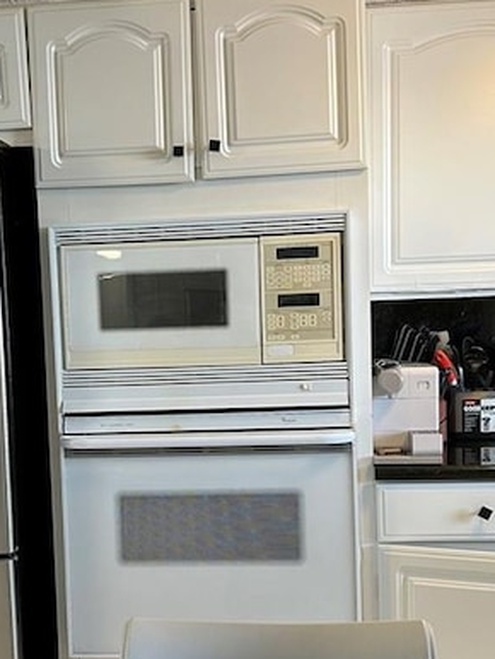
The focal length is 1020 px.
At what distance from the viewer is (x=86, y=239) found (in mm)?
2655

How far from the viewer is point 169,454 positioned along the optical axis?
263cm

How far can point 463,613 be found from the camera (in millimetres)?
2631

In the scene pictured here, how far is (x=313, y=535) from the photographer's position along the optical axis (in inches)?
103

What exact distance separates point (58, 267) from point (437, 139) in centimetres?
107

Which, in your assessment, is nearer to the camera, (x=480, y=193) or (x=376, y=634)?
(x=376, y=634)

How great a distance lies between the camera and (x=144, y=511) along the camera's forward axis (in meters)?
2.64

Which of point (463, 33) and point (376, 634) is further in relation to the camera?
point (463, 33)

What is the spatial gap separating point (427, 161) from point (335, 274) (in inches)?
17.8

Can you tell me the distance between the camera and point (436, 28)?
283 centimetres

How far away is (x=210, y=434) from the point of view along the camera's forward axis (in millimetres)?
2625

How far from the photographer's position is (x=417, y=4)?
2835mm

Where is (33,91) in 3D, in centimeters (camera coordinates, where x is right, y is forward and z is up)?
(-56, 266, 61)

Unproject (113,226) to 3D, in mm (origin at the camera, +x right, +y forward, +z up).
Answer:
(-350, 2655, 266)

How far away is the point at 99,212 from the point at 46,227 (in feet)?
0.48

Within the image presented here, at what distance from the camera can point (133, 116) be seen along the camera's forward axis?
8.70 ft

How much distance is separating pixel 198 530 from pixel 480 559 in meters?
0.72

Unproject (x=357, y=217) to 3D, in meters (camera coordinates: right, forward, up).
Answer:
(0.28, 2.67, 0.28)

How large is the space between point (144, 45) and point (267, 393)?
943mm

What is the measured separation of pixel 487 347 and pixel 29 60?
1555mm

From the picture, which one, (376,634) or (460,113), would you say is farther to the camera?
(460,113)
